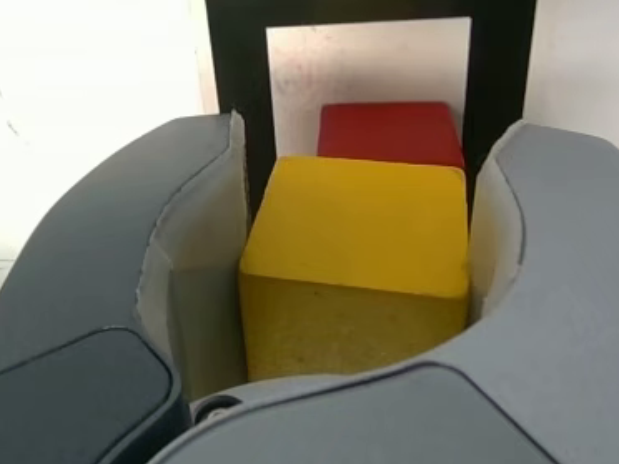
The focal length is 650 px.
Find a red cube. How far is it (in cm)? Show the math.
Position in the image: (360, 130)
Opposite edges: (321, 124), (456, 136)
Size in the image = sqrt((456 - 321)^2 + (136 - 124)^2) = 136 px
True size: about 4.0 cm
Distance from the camera = focal length * true size / size in the image = 650 * 4.0 / 136 = 19.1 cm
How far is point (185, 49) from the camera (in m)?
0.21
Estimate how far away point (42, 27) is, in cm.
21.2
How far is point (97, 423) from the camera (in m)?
0.07
